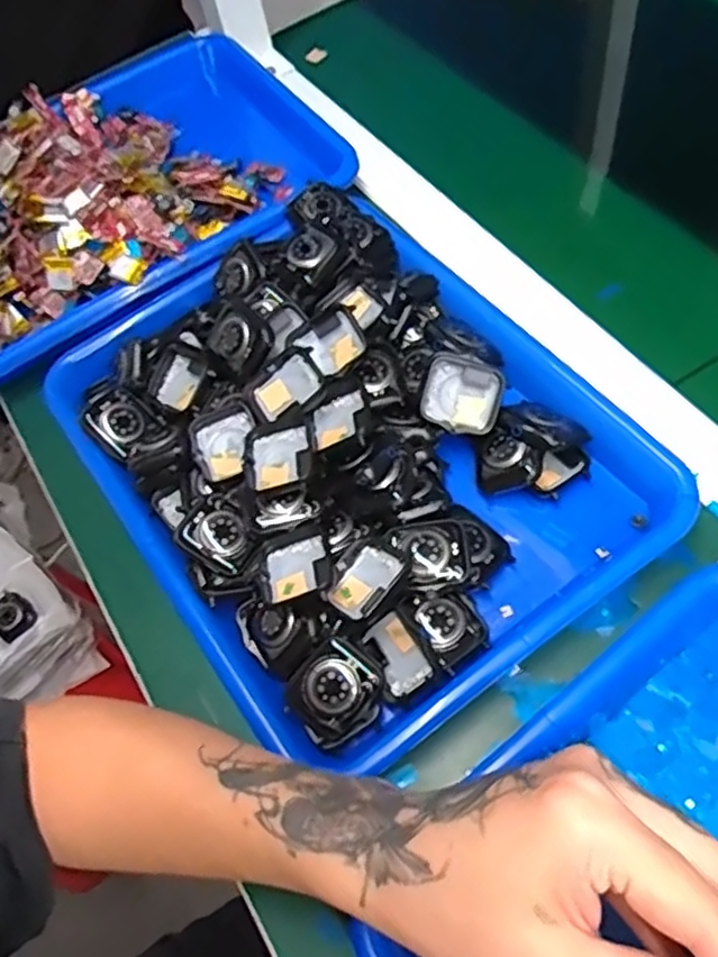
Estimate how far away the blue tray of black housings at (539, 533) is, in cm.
40.8
